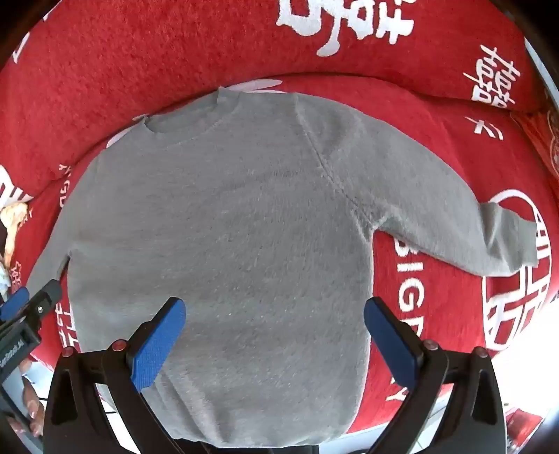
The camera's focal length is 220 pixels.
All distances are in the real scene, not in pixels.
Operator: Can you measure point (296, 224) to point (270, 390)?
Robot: 174 mm
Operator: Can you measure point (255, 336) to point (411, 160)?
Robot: 267 mm
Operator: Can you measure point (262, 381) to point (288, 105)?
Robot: 322 mm
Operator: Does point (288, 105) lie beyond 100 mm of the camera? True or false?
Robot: true
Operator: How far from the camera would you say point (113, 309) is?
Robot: 203 mm
